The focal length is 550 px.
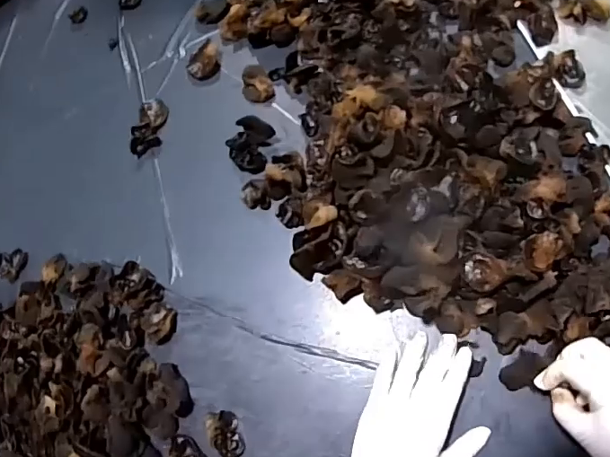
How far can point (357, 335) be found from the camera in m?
0.47

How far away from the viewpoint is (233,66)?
1.908 ft

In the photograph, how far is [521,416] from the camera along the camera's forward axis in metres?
0.42

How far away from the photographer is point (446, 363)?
1.417 ft

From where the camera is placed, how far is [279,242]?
510 mm
